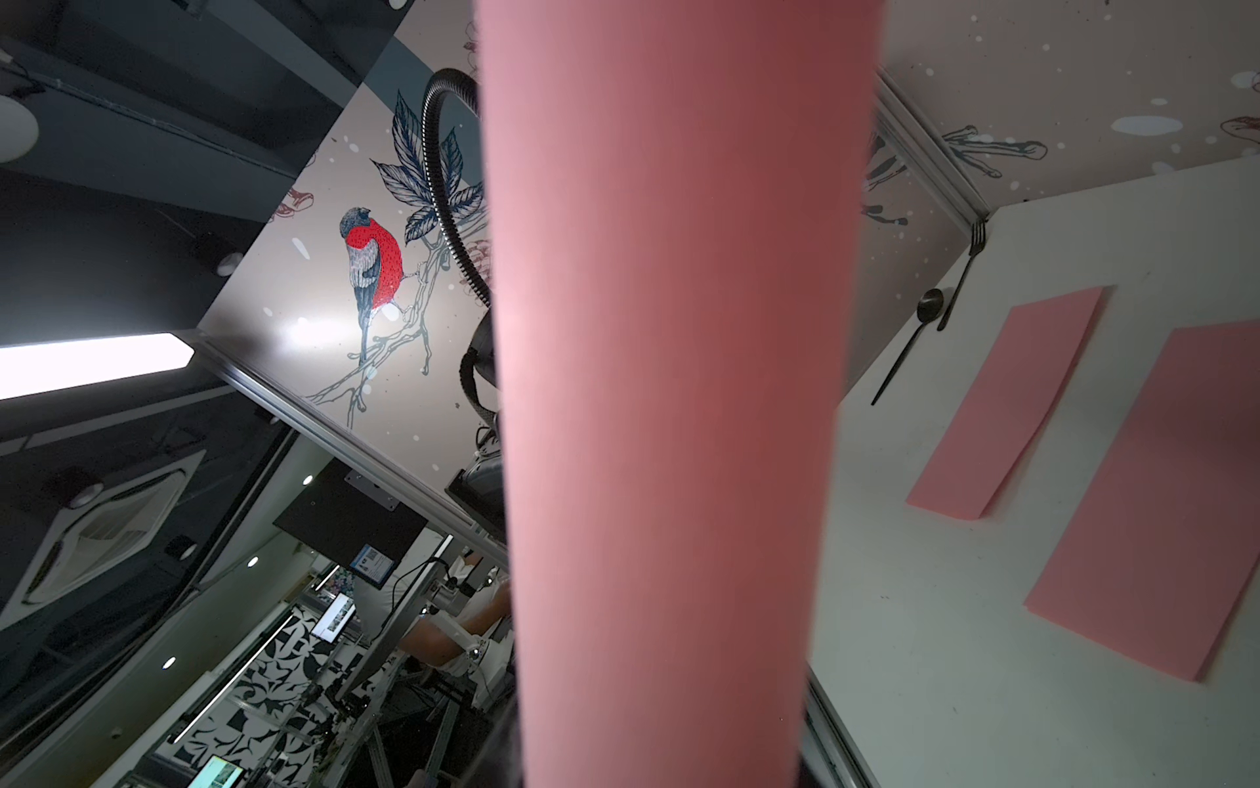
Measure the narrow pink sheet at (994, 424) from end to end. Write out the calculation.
True size ≈ 30.5 cm
Edge pixels: (945, 515), (1066, 294)
Size in the image = √((1066 − 945)² + (515 − 294)²) = 252 px
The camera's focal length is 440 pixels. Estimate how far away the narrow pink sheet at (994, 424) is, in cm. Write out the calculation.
Depth = focal length × true size / size in the image = 440 × 30.5 / 252 = 53.3 cm
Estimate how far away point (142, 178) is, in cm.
203.8
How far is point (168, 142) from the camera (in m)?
2.063
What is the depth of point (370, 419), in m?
0.808
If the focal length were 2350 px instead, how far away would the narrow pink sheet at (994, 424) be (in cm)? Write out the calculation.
Depth = focal length × true size / size in the image = 2350 × 30.5 / 252 = 284.4 cm
